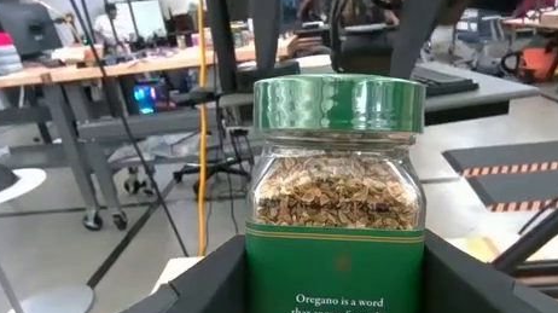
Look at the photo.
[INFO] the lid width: 1.2 cm
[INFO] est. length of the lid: 3.9 cm
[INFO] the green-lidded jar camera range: 8.5 cm
